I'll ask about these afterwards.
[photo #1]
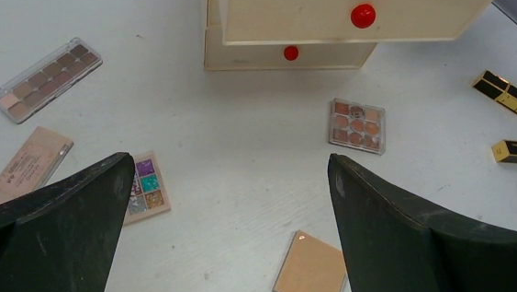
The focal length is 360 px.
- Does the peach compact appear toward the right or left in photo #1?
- right
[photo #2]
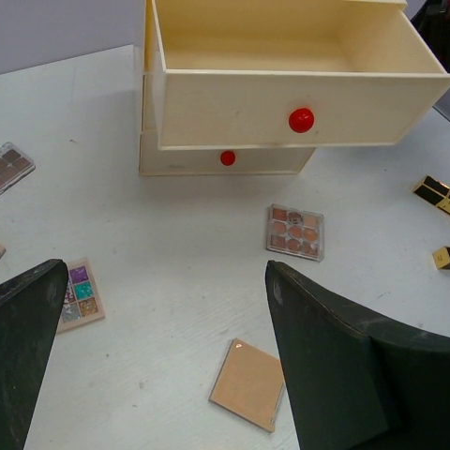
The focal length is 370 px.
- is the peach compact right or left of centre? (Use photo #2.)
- right
